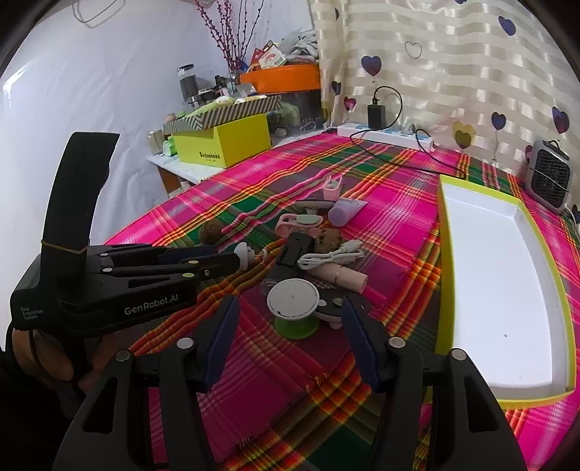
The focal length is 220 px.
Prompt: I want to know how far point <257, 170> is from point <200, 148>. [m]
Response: About 0.186 meters.

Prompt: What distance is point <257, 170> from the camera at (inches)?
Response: About 15.9 inches.

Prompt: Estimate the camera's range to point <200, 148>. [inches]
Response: About 18.5 inches.

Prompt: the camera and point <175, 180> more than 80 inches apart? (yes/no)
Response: No.

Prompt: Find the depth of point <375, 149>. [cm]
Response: About 44.2 centimeters.

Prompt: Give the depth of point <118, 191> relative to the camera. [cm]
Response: About 82.7 centimeters.

